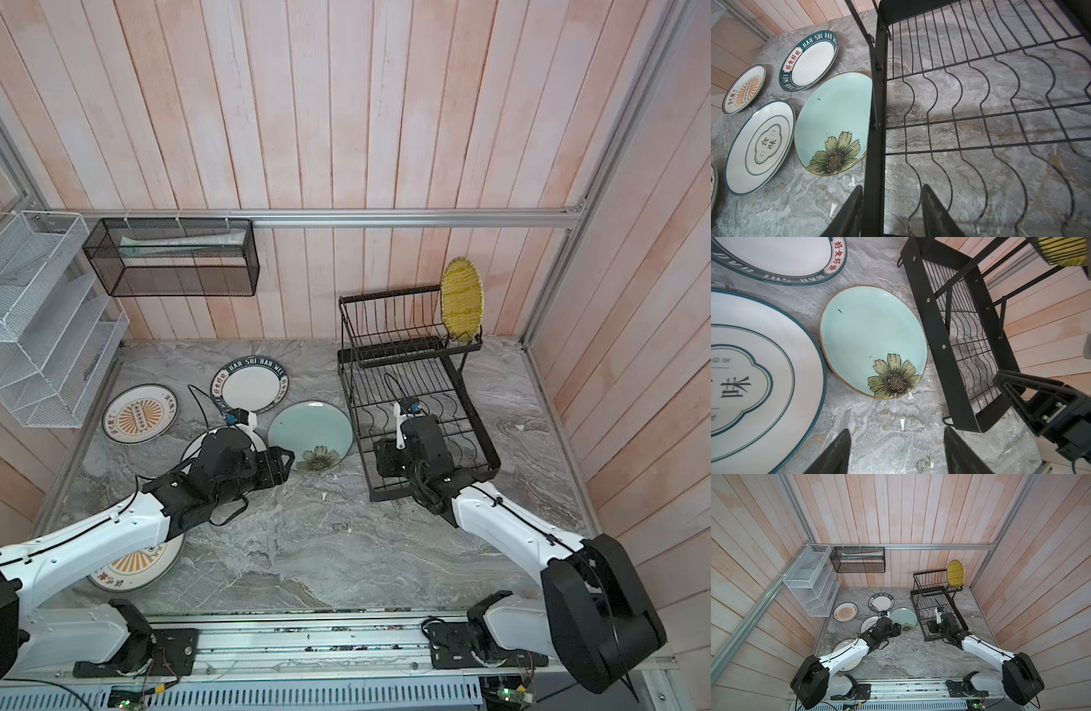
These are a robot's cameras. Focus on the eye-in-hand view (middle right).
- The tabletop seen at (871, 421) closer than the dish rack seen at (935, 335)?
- Yes
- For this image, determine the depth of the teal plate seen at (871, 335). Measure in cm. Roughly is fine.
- It's 25 centimetres away.
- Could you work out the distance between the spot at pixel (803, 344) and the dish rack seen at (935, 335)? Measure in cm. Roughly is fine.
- That's roughly 22 centimetres.
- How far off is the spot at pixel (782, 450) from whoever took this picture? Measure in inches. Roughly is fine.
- 6 inches from the camera.
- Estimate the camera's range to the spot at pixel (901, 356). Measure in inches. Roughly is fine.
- I'd estimate 10 inches.
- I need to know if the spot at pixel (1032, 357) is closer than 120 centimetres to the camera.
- Yes
